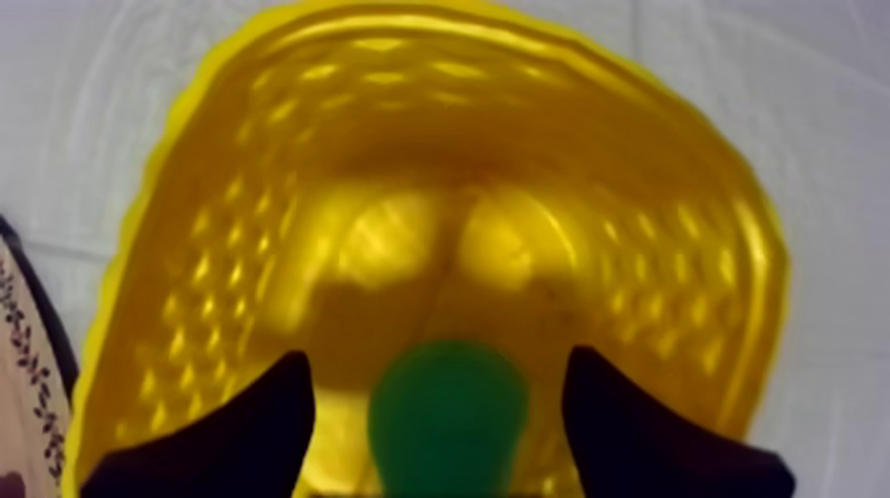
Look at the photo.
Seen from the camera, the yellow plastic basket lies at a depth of 21 cm.
